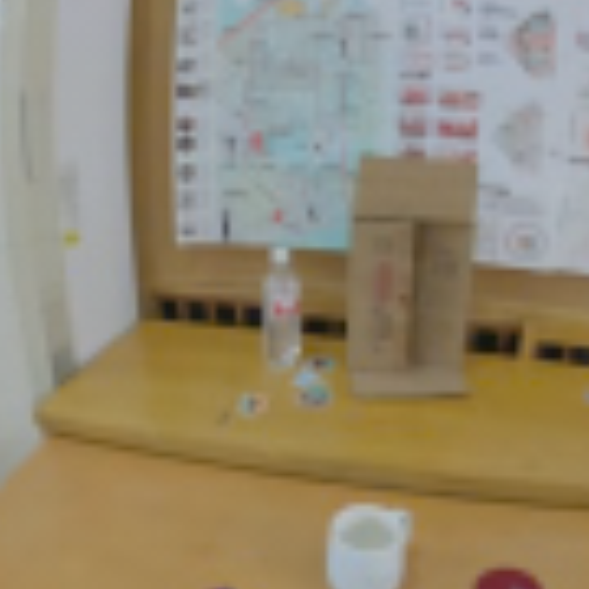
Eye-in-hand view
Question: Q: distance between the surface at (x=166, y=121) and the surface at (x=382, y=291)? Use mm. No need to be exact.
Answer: 640

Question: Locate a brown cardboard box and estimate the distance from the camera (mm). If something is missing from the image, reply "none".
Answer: (x=415, y=284), 1056mm

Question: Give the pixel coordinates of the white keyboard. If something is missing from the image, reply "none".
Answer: none

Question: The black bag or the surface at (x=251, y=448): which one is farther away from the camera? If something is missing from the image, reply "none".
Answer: none

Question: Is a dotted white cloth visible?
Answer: Nope.

